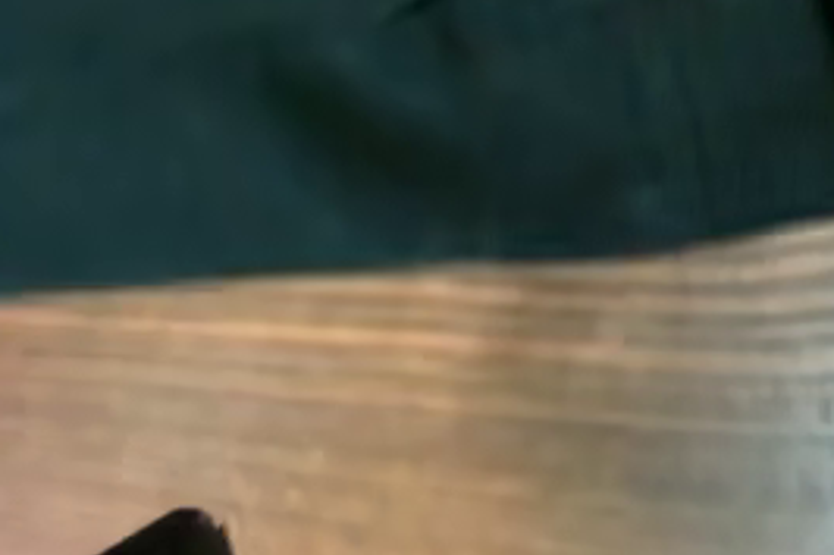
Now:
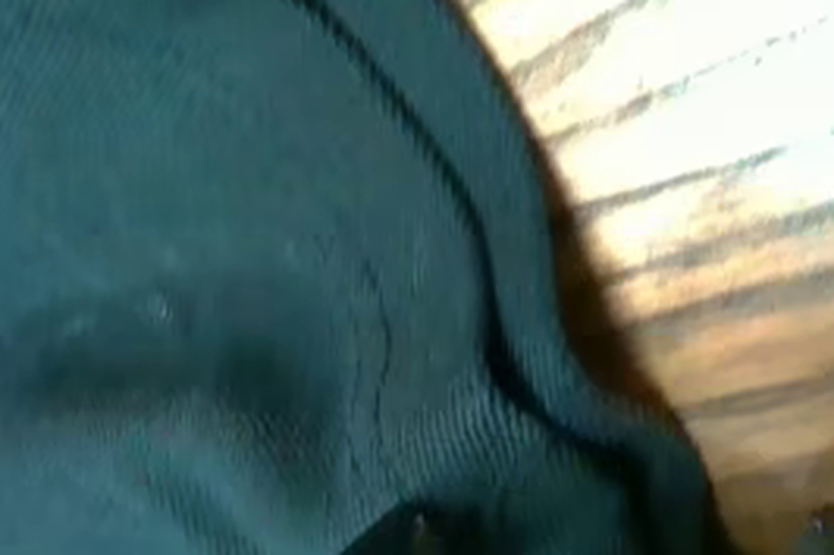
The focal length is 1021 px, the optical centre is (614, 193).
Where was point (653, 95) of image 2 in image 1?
out of view
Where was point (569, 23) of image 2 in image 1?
out of view
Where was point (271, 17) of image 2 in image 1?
out of view
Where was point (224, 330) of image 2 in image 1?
out of view
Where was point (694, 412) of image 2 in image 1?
out of view
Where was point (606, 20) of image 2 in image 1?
out of view
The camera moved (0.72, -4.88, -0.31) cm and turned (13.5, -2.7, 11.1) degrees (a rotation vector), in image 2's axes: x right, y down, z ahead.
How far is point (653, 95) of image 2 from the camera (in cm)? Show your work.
In image 1: out of view, so can't triangulate
Depth by eye ~ 9.4 cm
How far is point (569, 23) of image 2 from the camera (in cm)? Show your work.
In image 1: out of view, so can't triangulate
Depth by eye ~ 9.6 cm
